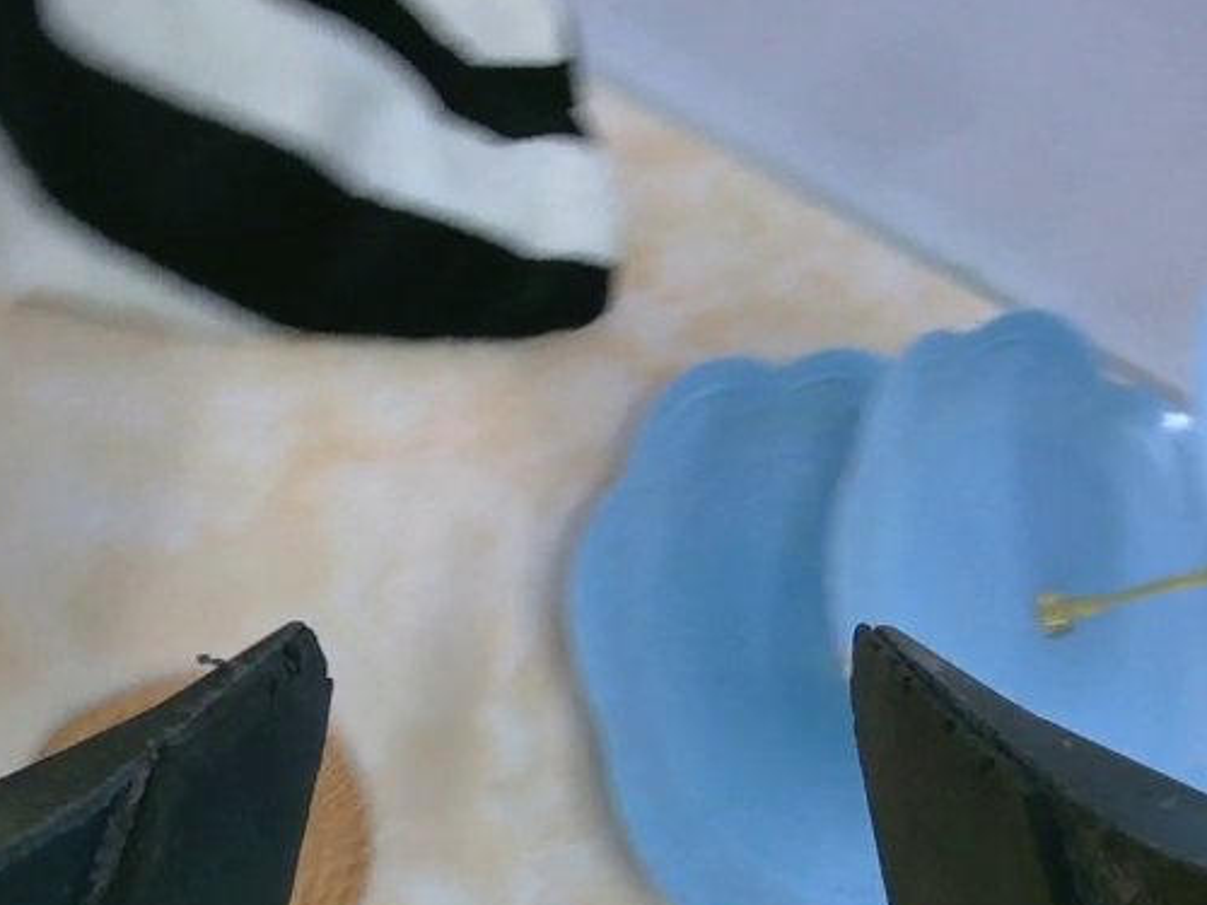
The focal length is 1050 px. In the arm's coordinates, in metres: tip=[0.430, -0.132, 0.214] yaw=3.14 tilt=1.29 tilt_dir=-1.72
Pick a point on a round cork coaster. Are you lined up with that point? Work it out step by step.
Round cork coaster: at (331, 879)
Spot straight below the gripper: (294, 805)
Gap right in the image ≈ 0.012 m
Gap up in the image ≈ -0.021 m
Image right, in the arm's axes = (cos(yaw), sin(yaw)) = (cos(3.14), sin(3.14)) = (-1.000, 0.002)
Image up, in the arm's axes = (-sin(yaw), cos(yaw)) = (-0.002, -1.000)
Move = gap right × image right + gap up × image up = 0.012 × (-1.000, 0.002) + (-0.021) × (-0.002, -1.000) = (-0.012, 0.021) m
Goal = tip + move = (0.430, -0.132) + (-0.012, 0.021) = (0.418, -0.111) m
Distance to move = √((-0.012)² + 0.021²) = 0.024 m
Lined up (within 0.02 m)? 0.024 ≥ 0.02, so no
